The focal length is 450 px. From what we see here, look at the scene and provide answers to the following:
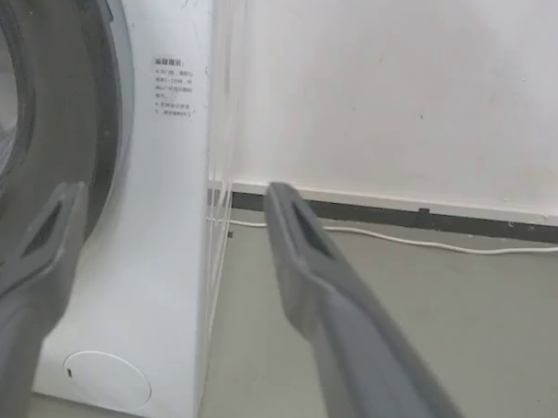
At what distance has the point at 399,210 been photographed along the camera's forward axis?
101.5 cm

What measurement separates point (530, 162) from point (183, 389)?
0.779 metres

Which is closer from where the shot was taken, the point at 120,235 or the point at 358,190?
the point at 120,235

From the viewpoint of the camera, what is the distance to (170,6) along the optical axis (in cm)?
29.9

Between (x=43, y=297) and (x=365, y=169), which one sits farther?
(x=365, y=169)

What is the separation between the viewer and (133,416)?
59.7 centimetres

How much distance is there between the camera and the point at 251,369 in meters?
0.697

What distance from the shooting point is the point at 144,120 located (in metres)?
0.345

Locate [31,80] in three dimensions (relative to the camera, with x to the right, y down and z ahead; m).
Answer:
(-0.178, -0.094, 0.292)

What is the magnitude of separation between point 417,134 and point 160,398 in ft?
2.189

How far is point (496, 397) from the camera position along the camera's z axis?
730mm

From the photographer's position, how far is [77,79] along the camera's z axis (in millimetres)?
281

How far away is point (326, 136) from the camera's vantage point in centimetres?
93.2

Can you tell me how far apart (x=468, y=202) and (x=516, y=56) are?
0.293 meters

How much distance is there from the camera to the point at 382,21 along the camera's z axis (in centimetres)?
81.5

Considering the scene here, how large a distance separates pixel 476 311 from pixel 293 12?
1.969ft

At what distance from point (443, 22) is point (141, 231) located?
2.193 ft

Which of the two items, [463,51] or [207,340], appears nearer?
[207,340]

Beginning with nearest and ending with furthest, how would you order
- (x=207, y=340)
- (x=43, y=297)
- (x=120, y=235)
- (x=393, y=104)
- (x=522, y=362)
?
1. (x=43, y=297)
2. (x=120, y=235)
3. (x=207, y=340)
4. (x=522, y=362)
5. (x=393, y=104)

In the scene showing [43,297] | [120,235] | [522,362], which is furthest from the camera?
[522,362]

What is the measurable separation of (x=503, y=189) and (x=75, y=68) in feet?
2.995

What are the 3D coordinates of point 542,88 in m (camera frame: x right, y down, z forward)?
(0.451, -0.213, 0.887)

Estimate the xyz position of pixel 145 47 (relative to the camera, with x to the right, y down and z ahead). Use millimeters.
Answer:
(-96, -120, 314)
